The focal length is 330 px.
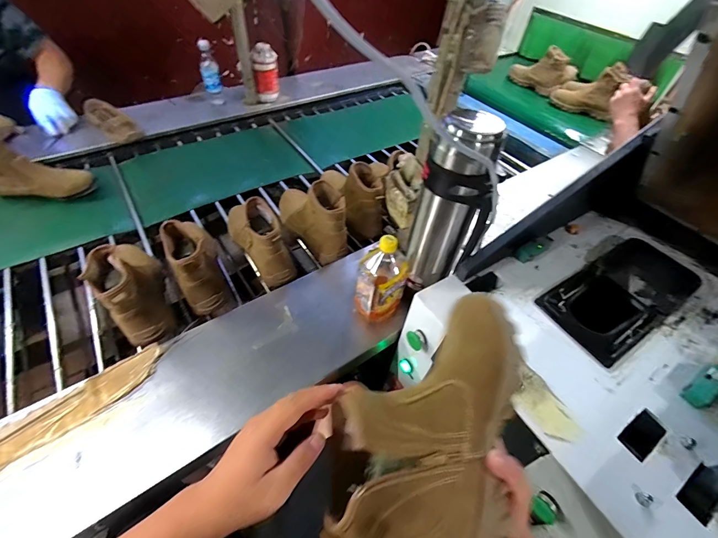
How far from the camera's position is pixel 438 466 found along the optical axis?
301 mm

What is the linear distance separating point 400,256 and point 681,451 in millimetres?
521

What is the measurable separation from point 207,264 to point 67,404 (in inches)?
13.40

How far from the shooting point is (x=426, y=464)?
11.76 inches

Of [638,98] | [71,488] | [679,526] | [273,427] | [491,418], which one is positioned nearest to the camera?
[273,427]

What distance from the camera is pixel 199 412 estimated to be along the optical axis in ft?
1.969

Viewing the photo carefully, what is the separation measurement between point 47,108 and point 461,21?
5.822ft

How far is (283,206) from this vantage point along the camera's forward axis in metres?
1.001

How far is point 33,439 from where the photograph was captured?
559mm

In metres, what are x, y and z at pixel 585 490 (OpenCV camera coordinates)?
(0.293, 0.286, 0.428)

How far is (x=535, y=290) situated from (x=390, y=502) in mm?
494

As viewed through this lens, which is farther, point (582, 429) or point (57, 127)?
point (57, 127)

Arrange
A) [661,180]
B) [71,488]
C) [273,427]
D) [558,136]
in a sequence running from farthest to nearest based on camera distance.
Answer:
[558,136], [661,180], [71,488], [273,427]

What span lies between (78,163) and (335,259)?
3.396 ft

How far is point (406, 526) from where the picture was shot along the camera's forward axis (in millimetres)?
282

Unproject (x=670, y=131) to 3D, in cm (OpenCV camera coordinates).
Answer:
(48.6, -21.5, 51.7)

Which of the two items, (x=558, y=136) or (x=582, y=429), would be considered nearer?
(x=582, y=429)

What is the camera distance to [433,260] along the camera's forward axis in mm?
688

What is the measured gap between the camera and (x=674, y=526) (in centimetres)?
41.0

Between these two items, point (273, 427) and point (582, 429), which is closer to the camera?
point (273, 427)

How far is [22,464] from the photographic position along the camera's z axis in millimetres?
537

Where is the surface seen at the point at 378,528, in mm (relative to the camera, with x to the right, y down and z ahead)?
(16, 218, 278)

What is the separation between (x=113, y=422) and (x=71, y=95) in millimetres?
1342
